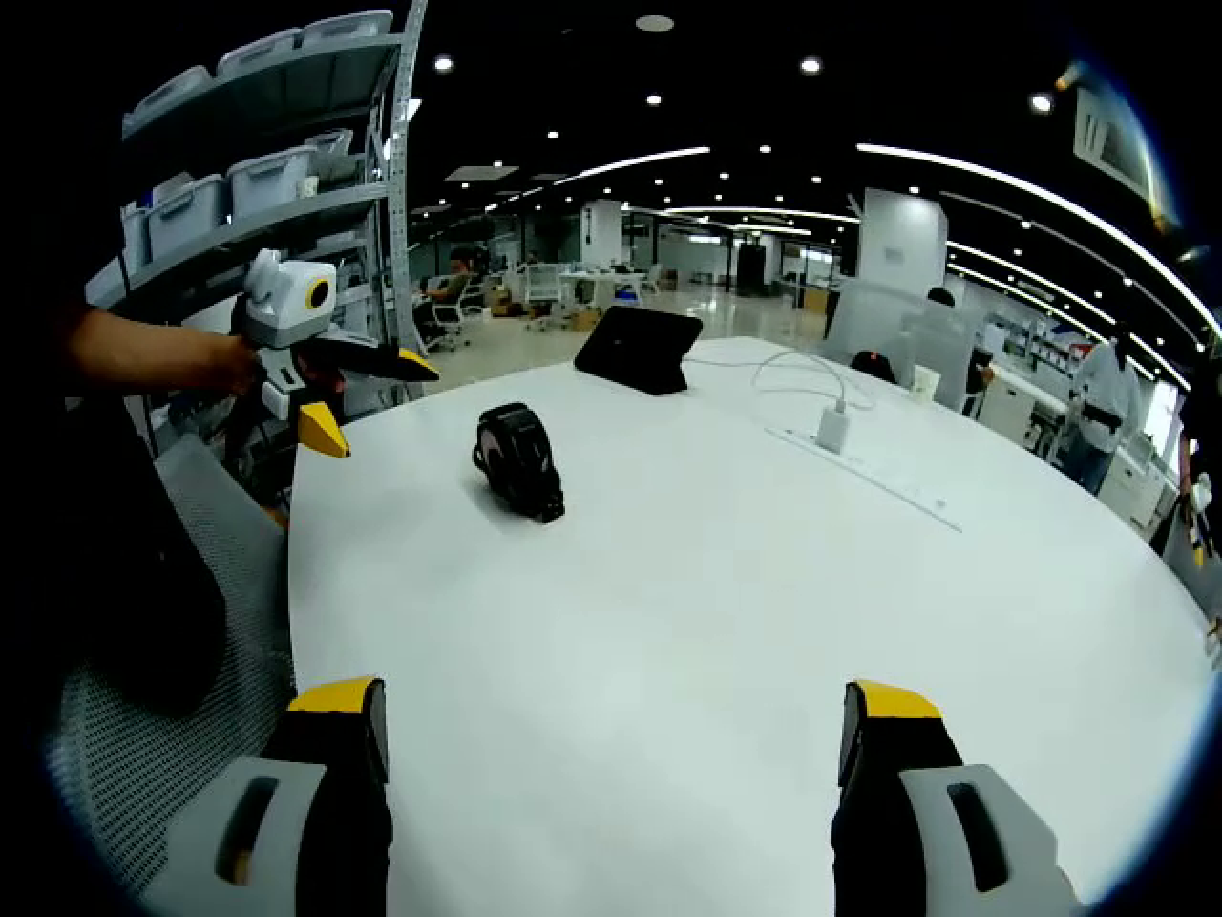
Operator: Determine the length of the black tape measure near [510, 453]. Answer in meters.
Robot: 0.100 meters, roughly.
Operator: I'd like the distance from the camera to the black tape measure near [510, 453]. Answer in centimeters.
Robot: About 32.9 centimeters.
